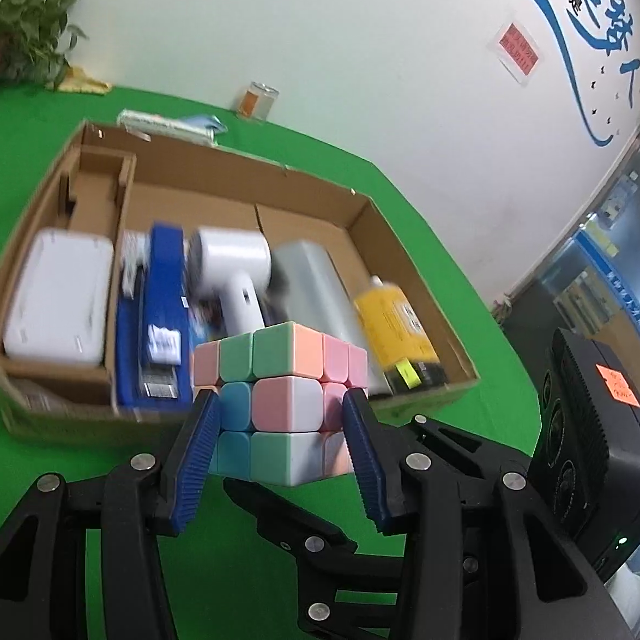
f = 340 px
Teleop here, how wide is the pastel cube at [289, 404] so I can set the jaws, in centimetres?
The pastel cube at [289, 404] is approximately 2.4 cm in width.
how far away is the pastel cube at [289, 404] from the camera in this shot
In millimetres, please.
Relative to the camera, the pastel cube at [289, 404] sits at a depth of 101 mm.
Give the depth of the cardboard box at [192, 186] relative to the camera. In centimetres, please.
The estimated depth of the cardboard box at [192, 186] from the camera is 45.2 cm.
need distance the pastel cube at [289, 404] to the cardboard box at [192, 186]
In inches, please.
From the pastel cube at [289, 404] to the cardboard box at [192, 186] it is 16.9 in.
